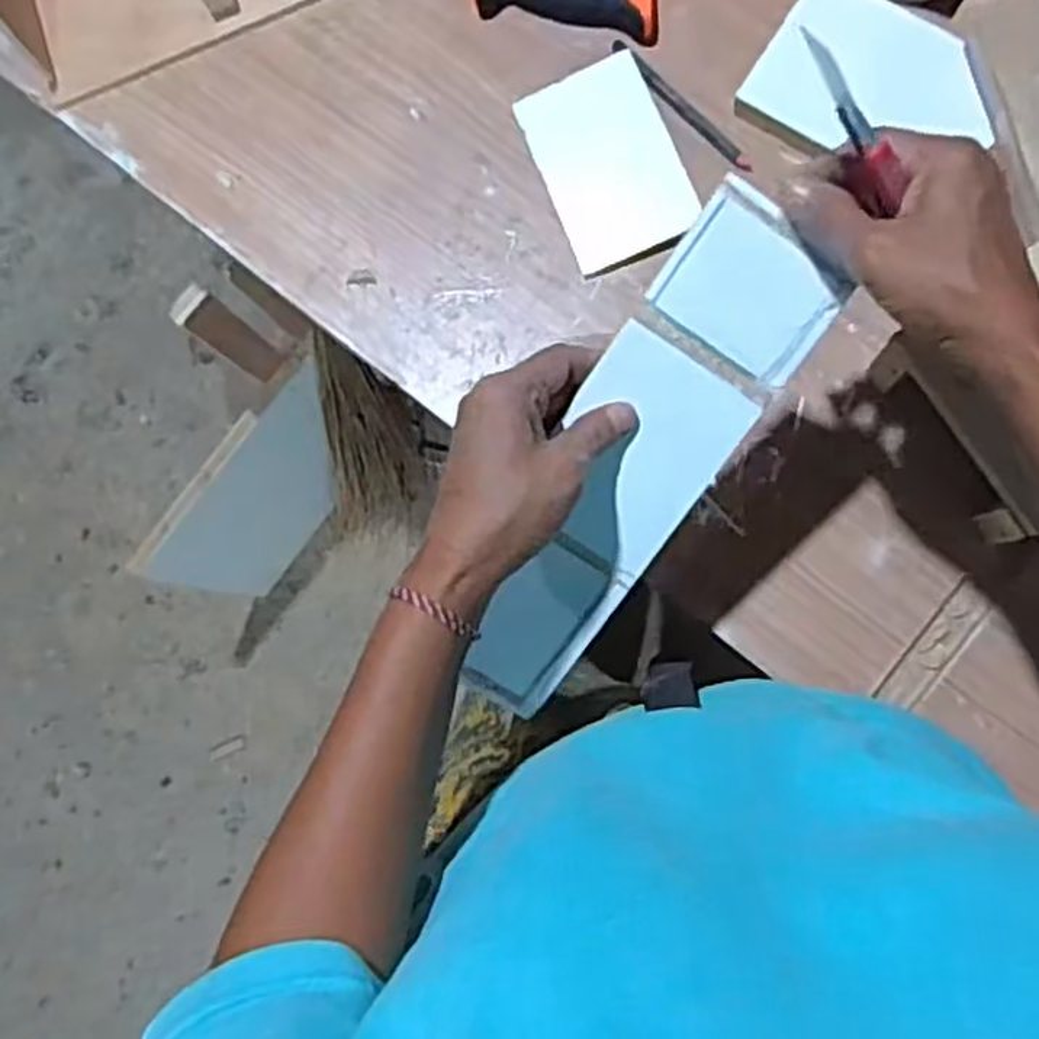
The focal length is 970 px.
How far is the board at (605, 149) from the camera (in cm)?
59.2
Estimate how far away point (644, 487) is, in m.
0.435
